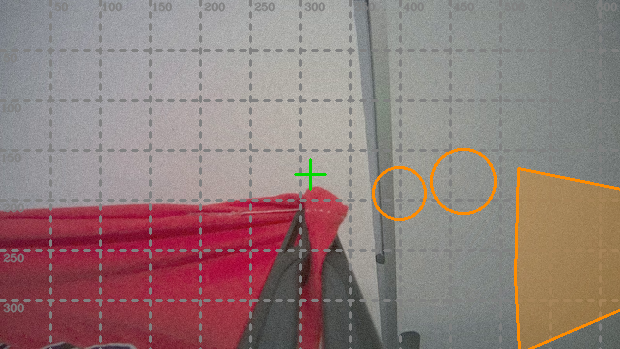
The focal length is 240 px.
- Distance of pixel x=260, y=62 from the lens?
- 38.3 cm
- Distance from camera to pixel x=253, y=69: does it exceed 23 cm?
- yep
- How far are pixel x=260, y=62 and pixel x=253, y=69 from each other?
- 1.6 cm
